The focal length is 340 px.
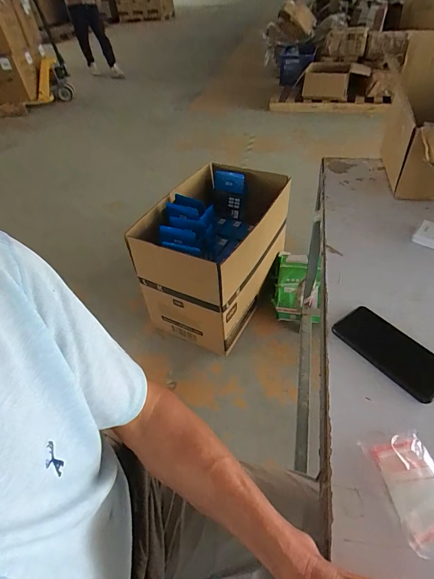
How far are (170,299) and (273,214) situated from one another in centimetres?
52.9

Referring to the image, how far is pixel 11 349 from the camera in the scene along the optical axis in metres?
0.239

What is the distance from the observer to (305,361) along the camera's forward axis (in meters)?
1.259

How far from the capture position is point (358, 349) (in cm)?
50.6

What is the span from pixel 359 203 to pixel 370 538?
26.54 inches

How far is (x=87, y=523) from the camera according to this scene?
315 millimetres

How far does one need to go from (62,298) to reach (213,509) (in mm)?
255

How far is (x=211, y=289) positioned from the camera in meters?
1.174

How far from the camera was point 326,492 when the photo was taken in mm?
388

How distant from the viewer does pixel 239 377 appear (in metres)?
1.385

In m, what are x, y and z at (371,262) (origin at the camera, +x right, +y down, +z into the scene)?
(0.298, -0.053, 0.658)

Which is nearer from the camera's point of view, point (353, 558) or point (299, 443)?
point (353, 558)

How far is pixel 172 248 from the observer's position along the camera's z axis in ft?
3.755

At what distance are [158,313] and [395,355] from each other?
1.107 m

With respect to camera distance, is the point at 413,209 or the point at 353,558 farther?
the point at 413,209

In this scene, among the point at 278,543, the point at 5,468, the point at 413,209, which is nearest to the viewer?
the point at 5,468

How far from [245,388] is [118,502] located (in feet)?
3.224

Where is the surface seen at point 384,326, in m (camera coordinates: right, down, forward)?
(0.262, 0.057, 0.530)

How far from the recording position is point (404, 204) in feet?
2.602

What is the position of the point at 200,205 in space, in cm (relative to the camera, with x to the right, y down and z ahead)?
(-6.7, -33.2, 134.8)

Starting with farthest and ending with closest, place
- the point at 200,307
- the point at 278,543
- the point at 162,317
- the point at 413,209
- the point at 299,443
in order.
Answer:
the point at 162,317 > the point at 200,307 > the point at 299,443 > the point at 413,209 > the point at 278,543

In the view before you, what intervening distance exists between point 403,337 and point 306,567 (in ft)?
1.126

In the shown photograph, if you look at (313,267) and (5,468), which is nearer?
(5,468)
